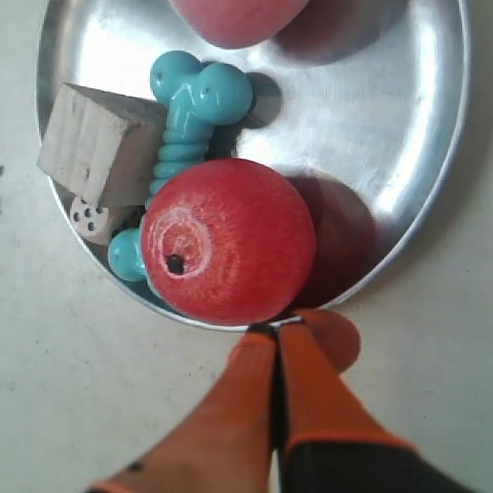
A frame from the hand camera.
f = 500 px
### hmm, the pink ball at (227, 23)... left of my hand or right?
Hmm, left.

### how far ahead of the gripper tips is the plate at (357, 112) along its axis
Around 15.0 centimetres to go.

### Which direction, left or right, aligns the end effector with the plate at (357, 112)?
I'd say right.

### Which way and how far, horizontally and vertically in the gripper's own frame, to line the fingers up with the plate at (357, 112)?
It's 4.1 centimetres right and 3.7 centimetres up.

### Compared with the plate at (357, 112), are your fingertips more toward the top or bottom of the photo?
The fingertips are nearer the bottom of the photo than the plate at (357, 112).

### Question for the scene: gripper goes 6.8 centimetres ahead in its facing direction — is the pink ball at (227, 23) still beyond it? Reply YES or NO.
YES

